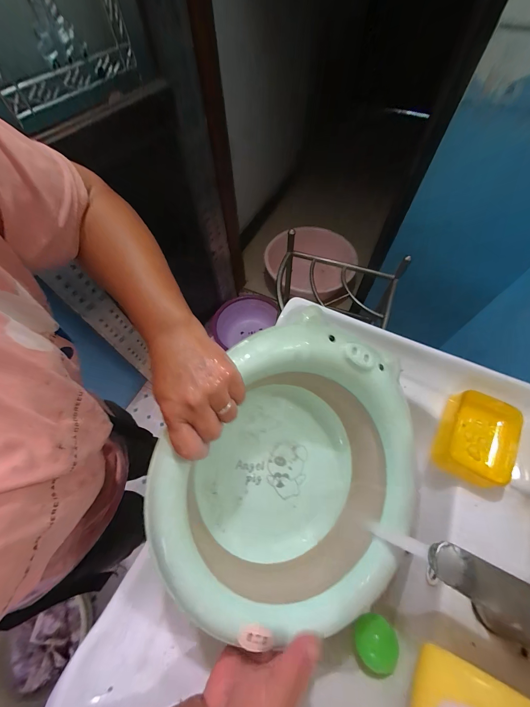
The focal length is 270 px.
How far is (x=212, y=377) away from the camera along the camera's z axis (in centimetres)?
24.2

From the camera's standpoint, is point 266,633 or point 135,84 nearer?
point 266,633

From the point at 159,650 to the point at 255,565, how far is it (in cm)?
14.0

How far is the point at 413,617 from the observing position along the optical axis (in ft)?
1.15

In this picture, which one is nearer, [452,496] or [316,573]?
[316,573]

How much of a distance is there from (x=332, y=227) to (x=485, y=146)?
95.8 cm

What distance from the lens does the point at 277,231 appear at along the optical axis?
61.40 inches

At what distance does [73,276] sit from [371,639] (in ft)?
3.07

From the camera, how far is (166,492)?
25.0cm

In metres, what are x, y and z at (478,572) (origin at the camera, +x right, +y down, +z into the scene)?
(0.196, 0.201, 0.246)

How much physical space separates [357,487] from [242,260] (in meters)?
1.60

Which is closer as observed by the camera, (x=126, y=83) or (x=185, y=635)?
(x=185, y=635)

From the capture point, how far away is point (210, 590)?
0.813 feet

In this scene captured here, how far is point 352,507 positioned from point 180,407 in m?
0.30

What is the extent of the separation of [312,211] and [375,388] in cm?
128.3

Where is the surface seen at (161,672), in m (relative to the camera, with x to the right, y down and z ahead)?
(-0.115, 0.354, 0.298)

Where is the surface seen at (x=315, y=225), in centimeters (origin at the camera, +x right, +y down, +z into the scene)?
(28.1, -70.9, 148.8)

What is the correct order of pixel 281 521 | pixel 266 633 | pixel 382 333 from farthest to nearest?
pixel 382 333 > pixel 281 521 > pixel 266 633

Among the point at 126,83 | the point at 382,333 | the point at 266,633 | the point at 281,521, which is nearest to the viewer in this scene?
the point at 266,633

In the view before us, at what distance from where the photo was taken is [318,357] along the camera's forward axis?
316 millimetres

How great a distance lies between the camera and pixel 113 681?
11.28 inches

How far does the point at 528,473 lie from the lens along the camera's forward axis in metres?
0.37

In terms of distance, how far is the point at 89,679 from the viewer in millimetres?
281
